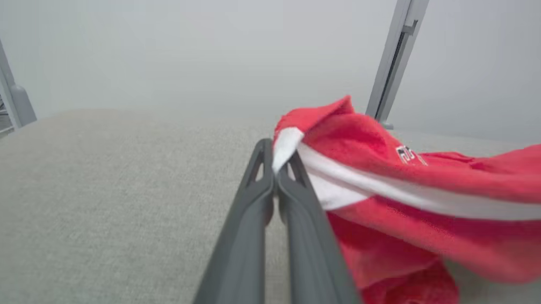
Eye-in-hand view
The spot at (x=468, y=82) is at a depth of 62.9 cm.
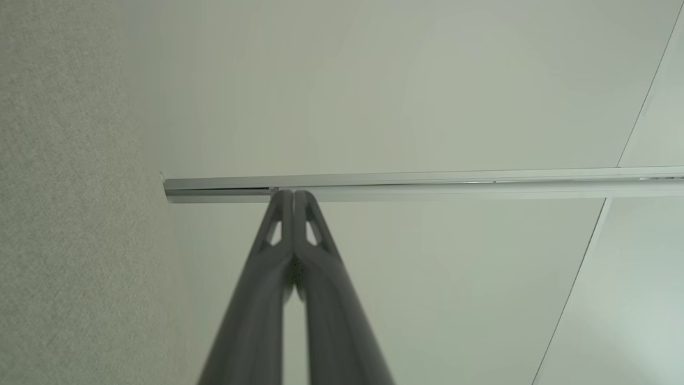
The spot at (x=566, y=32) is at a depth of 64.3 cm.
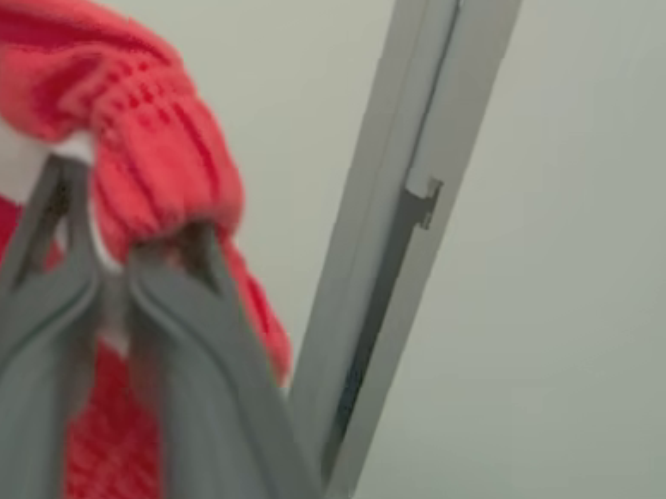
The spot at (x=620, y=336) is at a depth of 58.6 cm.
